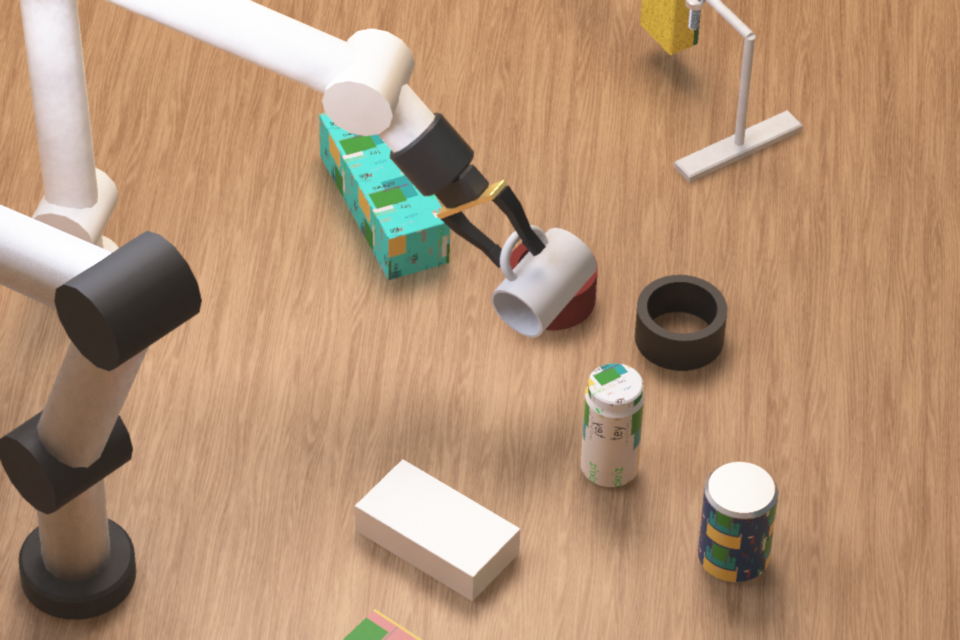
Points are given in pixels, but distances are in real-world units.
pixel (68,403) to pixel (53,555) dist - 0.27 m
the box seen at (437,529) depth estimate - 3.48 m
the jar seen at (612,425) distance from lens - 3.50 m
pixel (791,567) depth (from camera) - 3.51 m
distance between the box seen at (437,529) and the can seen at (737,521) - 0.31 m
